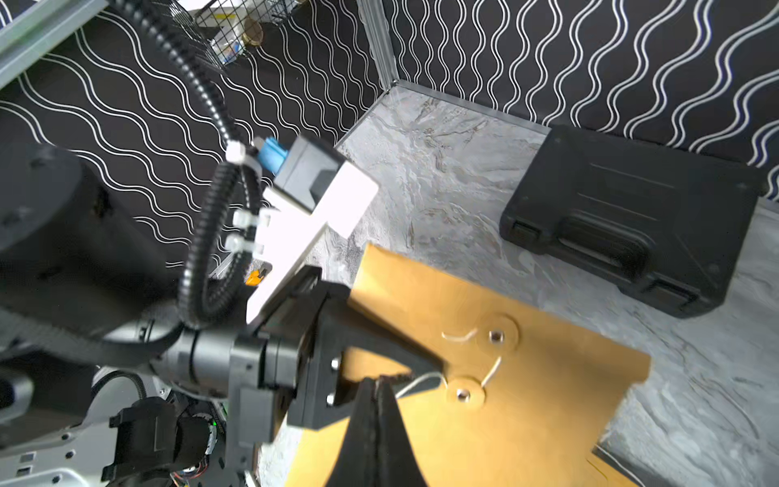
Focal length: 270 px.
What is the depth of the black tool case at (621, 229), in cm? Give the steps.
Real size ≈ 18.8 cm
Opposite edges: (605, 279), (650, 144)
Apparent size = √((650 - 605)² + (279 - 144)²) = 142 px
Depth = focal length × real size / apparent size = 270 × 18.8 / 142 = 35.7 cm
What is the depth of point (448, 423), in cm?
16.7
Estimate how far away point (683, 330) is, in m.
0.33
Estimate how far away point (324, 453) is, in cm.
17.6
